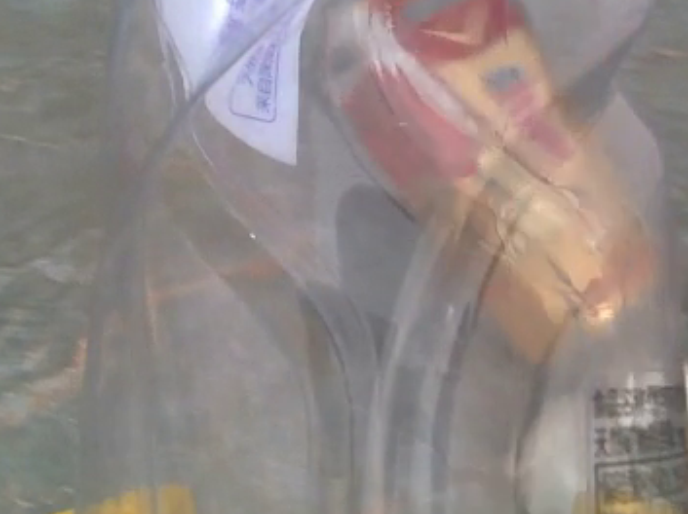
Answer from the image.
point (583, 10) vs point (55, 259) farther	Point (583, 10)
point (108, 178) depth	270 mm
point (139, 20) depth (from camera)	293 mm
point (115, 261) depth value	261 mm
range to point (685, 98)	372 mm
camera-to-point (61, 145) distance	269 mm
